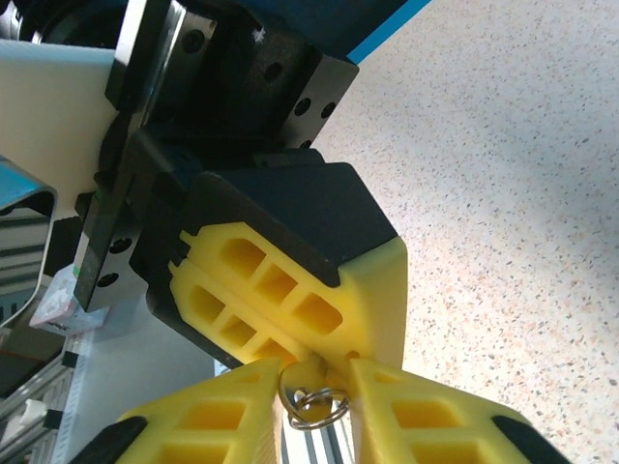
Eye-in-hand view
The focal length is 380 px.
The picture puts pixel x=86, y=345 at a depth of 726 mm.
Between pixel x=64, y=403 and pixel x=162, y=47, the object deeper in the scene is pixel x=64, y=403.
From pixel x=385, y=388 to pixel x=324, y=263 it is 27 mm.
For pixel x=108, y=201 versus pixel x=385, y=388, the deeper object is pixel x=108, y=201.
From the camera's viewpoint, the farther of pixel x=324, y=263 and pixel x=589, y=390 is pixel x=589, y=390.
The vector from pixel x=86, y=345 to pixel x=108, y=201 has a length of 766 mm.
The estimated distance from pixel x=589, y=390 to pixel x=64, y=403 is 772 mm.
